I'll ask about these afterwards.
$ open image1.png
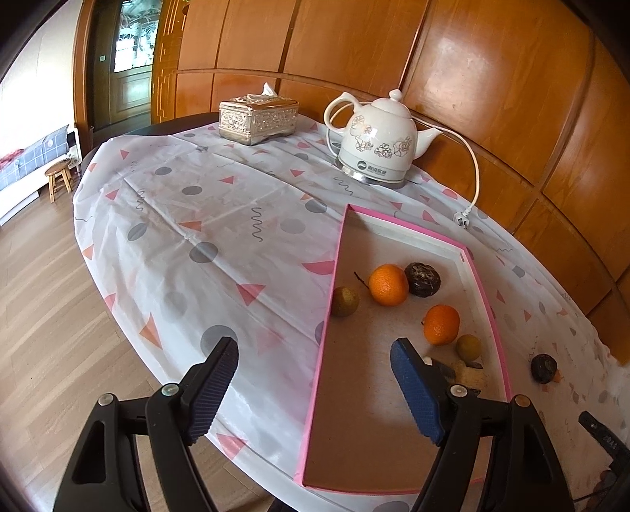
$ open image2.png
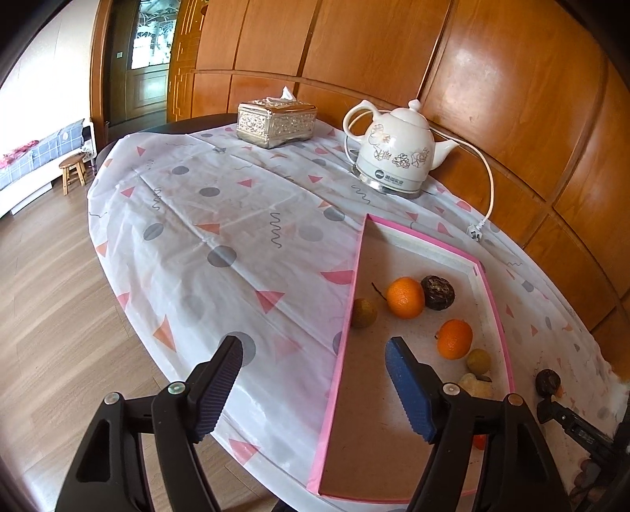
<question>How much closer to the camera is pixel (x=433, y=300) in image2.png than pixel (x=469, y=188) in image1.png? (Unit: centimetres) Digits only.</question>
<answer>23.8</answer>
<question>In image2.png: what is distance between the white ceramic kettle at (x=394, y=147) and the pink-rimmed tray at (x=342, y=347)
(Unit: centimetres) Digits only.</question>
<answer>36.9</answer>
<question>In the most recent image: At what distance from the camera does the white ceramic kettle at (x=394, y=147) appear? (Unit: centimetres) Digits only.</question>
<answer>37.4</answer>
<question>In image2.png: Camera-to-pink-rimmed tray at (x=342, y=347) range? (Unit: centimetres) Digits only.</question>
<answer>16.4</answer>
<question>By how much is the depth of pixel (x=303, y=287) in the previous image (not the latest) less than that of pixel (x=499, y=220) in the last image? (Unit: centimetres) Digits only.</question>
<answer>20.4</answer>
